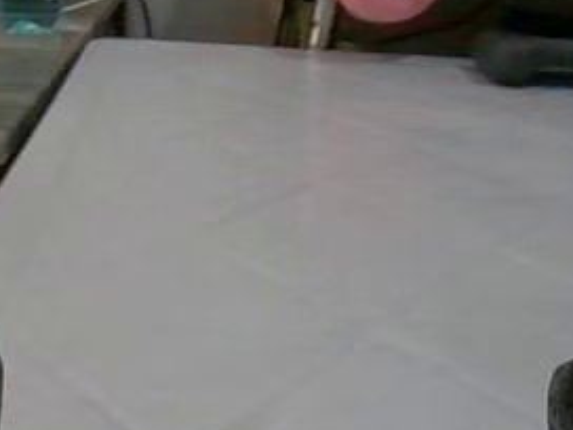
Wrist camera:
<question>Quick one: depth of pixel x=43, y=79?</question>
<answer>~62.4cm</answer>
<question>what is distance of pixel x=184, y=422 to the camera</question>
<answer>~26.0cm</answer>
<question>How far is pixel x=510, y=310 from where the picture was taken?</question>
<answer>~35.5cm</answer>
